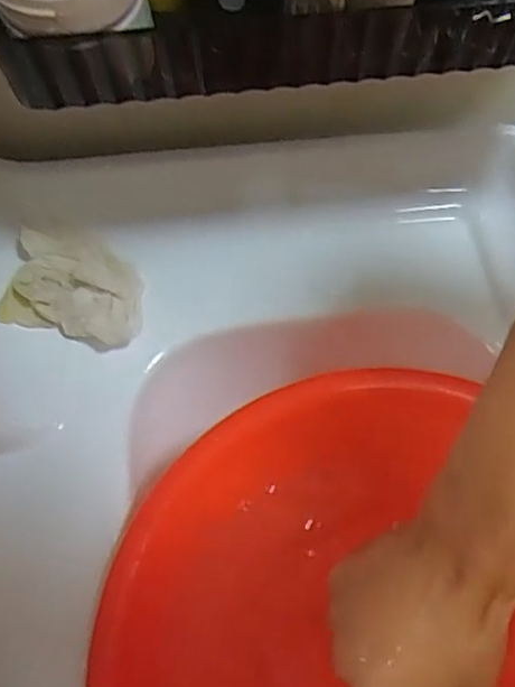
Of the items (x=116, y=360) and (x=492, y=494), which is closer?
(x=492, y=494)

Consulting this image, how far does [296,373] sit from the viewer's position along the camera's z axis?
51.4 centimetres

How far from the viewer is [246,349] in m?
0.504

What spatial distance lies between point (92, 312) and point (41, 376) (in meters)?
0.058

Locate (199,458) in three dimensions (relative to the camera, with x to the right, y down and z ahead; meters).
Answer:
(-0.037, 0.075, 0.436)

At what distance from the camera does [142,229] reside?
20.43 inches

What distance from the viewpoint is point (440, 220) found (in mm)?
545

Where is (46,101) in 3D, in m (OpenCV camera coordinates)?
(-0.108, -0.123, 0.342)

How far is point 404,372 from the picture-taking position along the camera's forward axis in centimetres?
41.0

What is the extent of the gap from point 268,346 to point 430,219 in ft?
0.580

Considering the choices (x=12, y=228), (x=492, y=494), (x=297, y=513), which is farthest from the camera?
(x=12, y=228)

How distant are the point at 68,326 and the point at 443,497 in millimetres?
298

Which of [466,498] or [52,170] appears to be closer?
[466,498]

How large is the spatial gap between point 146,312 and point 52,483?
0.139m

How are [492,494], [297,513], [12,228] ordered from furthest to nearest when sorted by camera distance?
[12,228] > [297,513] > [492,494]

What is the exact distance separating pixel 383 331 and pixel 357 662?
249mm

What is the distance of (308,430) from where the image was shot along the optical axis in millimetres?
434

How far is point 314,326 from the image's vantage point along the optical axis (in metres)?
0.511

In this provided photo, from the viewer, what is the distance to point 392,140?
530mm

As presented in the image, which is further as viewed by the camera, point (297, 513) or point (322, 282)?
point (322, 282)

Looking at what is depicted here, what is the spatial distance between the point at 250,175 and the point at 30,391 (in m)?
0.230

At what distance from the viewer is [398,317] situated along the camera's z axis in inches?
20.39

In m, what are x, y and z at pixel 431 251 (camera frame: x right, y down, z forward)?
(0.142, -0.075, 0.535)
